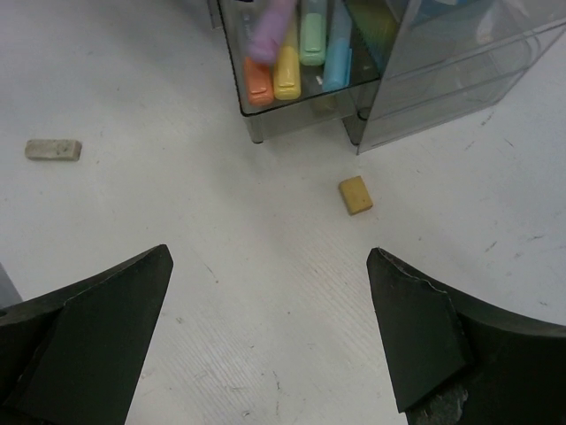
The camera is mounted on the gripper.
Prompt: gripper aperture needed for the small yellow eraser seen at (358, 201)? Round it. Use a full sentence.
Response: Side to side, the width of the small yellow eraser seen at (358, 201) is about 0.02 m.

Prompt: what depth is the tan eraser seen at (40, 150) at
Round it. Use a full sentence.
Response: The distance from the camera to the tan eraser seen at (40, 150) is 0.36 m.

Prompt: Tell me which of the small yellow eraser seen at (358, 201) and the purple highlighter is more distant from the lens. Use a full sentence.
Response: Of the small yellow eraser seen at (358, 201) and the purple highlighter, the more distant from the viewpoint is the small yellow eraser.

